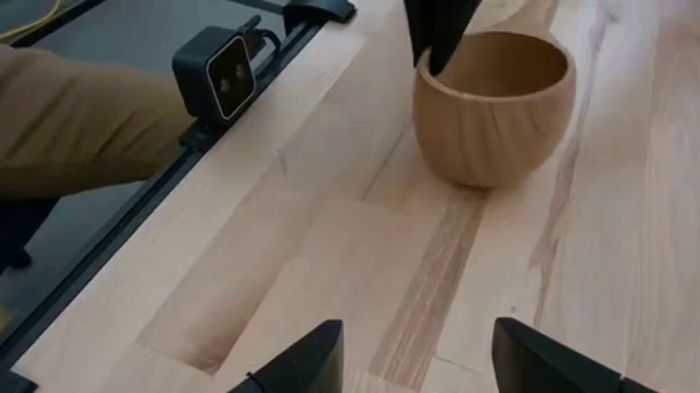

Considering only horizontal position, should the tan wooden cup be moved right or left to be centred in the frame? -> Left
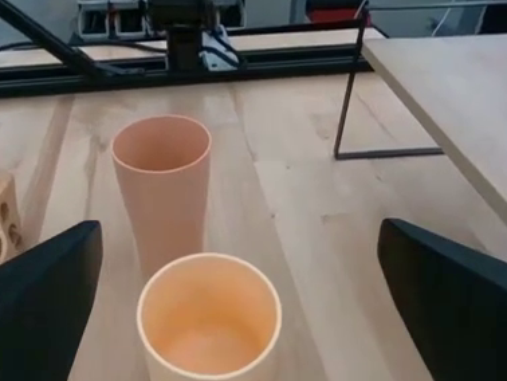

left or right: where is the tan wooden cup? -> Left
